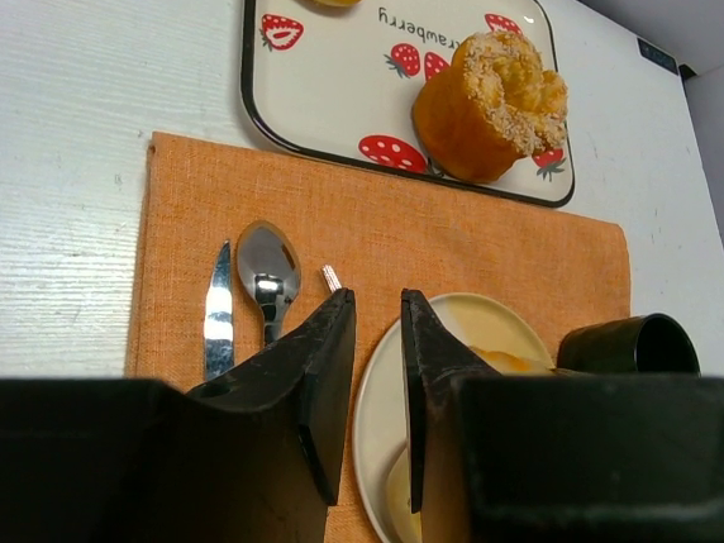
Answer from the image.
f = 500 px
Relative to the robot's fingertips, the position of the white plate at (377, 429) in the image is lower.
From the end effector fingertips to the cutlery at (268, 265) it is 19.0 cm.
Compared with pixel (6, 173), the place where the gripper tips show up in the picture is lower.
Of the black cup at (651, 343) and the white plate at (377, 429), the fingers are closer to the white plate.
